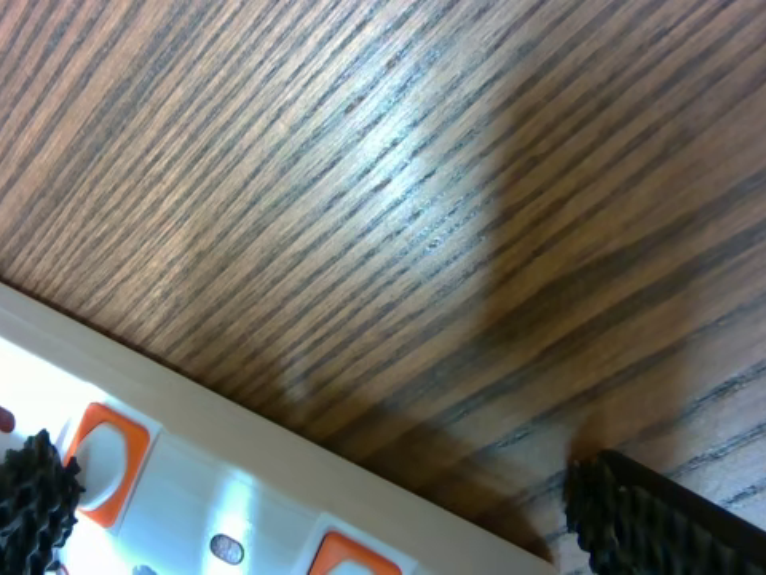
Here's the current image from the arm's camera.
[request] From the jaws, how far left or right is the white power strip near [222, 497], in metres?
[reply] 0.021 to the left
